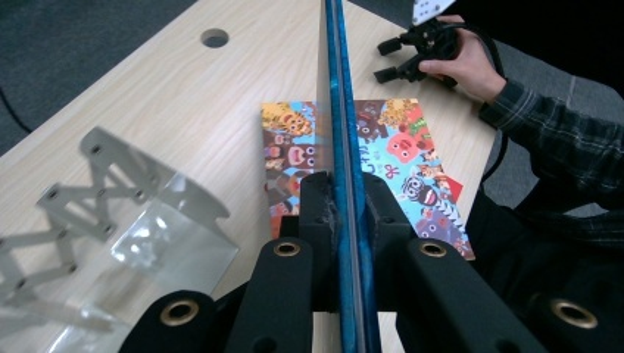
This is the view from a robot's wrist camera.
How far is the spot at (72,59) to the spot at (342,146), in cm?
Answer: 163.7 cm
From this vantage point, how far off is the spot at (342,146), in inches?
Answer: 3.8 in
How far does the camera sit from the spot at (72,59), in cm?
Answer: 130.6 cm
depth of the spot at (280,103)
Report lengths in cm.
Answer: 48.9 cm
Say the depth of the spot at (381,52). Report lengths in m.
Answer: 0.588 m
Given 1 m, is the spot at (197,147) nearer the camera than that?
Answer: yes
